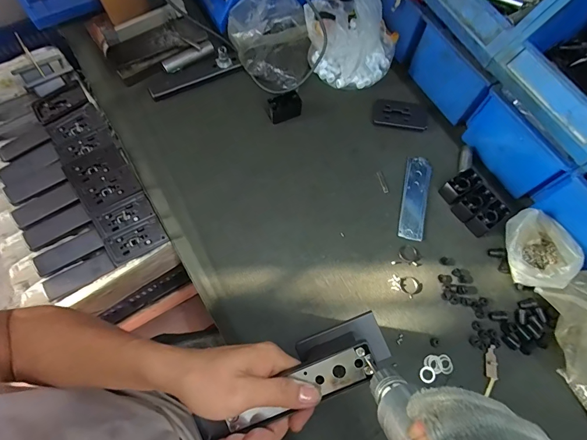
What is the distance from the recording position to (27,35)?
2.976 ft

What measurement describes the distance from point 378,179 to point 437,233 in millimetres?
120

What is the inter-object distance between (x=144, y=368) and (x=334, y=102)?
479 millimetres

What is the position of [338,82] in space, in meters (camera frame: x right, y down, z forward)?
(0.078, -0.242, 0.608)

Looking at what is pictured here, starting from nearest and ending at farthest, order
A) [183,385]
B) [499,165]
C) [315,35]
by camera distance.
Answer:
[183,385]
[499,165]
[315,35]

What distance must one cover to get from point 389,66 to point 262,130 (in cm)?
26.1

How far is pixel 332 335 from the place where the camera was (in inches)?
13.51

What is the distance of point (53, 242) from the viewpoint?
1.738ft

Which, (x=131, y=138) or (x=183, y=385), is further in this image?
(x=131, y=138)

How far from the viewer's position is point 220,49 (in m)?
0.582

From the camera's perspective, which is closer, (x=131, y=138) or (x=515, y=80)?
(x=515, y=80)

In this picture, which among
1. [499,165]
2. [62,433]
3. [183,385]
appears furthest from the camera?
[499,165]

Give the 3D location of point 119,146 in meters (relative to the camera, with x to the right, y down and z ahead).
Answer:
(-0.284, -0.120, 0.564)

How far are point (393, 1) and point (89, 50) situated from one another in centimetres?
53.0

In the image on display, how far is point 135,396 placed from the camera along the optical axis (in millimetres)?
470

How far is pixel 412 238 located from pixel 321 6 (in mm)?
398

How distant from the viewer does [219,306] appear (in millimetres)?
459

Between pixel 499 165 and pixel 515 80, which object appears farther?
pixel 499 165

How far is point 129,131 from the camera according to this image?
22.03 inches

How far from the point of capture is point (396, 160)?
1.817 feet

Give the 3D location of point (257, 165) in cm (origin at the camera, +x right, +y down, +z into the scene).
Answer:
(-5.7, -8.6, 54.0)

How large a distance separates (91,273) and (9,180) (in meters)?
0.217

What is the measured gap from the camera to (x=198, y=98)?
23.23 inches
